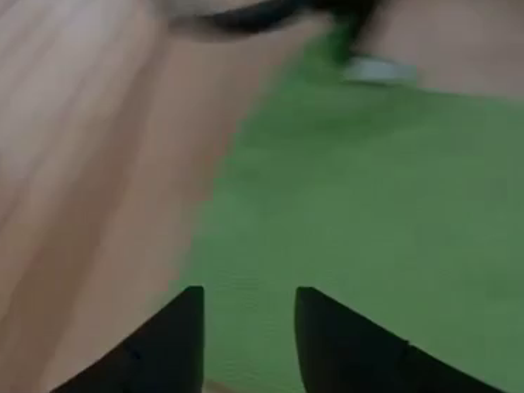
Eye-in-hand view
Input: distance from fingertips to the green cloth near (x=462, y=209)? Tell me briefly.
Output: 143 millimeters in a straight line.
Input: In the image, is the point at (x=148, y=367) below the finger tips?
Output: Yes.
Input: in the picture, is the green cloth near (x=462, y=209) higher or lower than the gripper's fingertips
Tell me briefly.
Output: The green cloth near (x=462, y=209) is higher in the picture.
